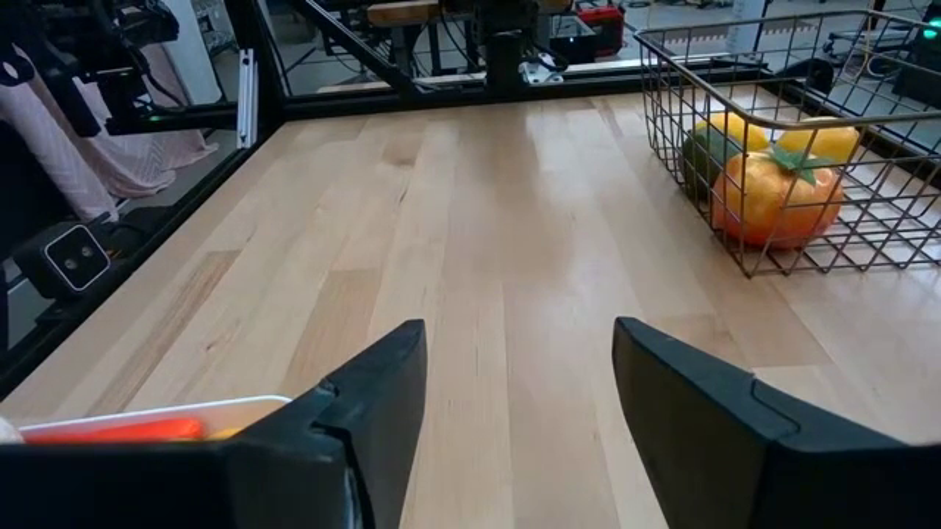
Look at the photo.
Left or right of the gripper: the orange carrot at (171, 428)? Reply in plain English. -> Easy: left.
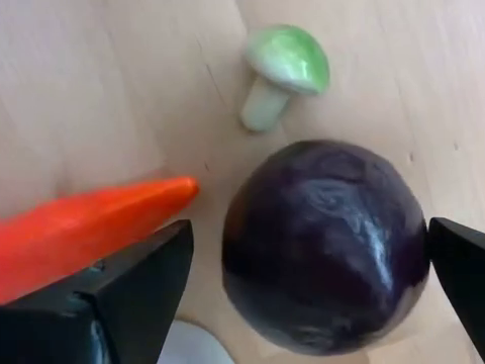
Left or right of the gripper: the orange carrot? Reply in plain English. -> Easy: left.
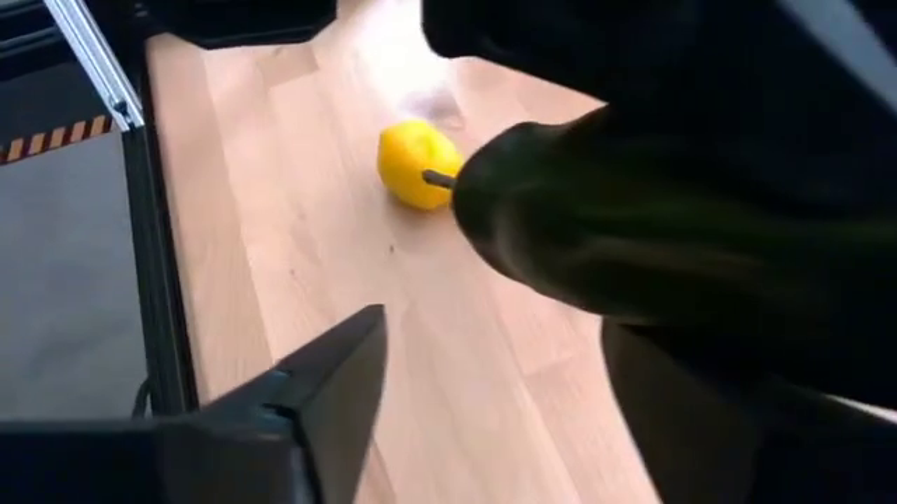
Left or right of the gripper: the lemon? Reply in plain English. -> Easy: left.
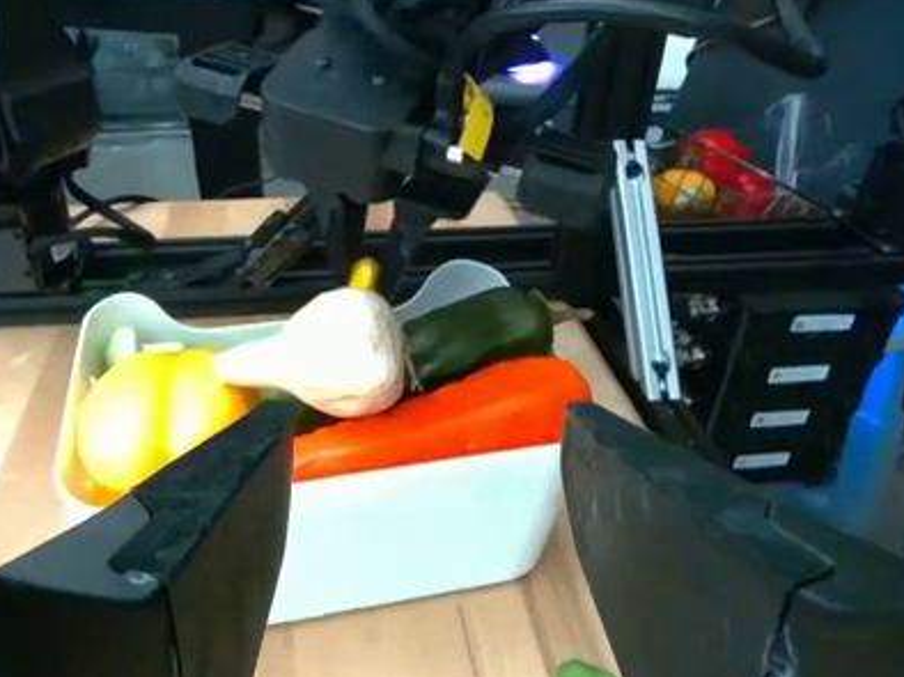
Left or right of the gripper: the orange carrot? Reply in plain English. -> Easy: right.
